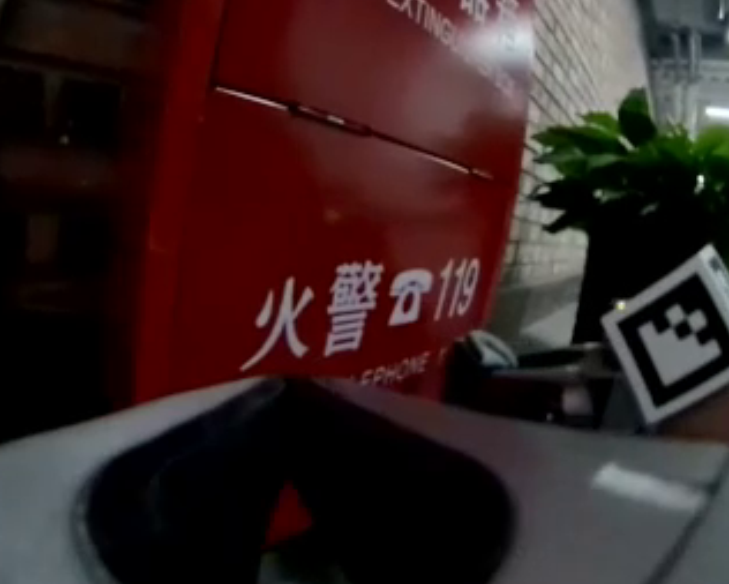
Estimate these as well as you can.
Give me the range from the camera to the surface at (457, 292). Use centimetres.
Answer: 31.4 cm.
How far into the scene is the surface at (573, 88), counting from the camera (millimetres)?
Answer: 1015 mm.
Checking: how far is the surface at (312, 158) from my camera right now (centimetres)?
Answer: 15.7 cm.
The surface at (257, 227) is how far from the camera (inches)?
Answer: 5.9 in.
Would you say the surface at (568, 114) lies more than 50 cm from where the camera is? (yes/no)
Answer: Yes.
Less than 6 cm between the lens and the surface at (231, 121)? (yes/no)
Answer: No.
